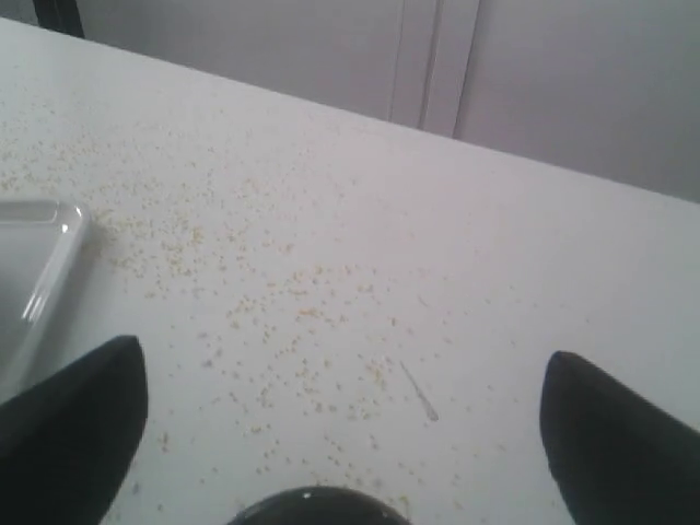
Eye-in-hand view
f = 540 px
What distance is the spot at pixel [181, 37] from the camera at?
Options: 5.044 m | 1.132 m | 10.647 m | 2.390 m
=> 1.132 m
What distance is the spot at pixel [513, 123] from the camera at?
Options: 0.875 m | 1.263 m | 1.824 m
=> 0.875 m
What distance is the spot at pixel [113, 172] from the camera at?
Options: 0.196 m | 0.942 m | 0.430 m | 0.090 m
=> 0.430 m
What distance is the spot at pixel [224, 51] from the camera at?
Options: 1.676 m | 2.558 m | 1.097 m
=> 1.097 m
What distance is the spot at pixel [359, 451] from the camera at?
Options: 0.243 m | 0.133 m | 0.072 m
=> 0.243 m
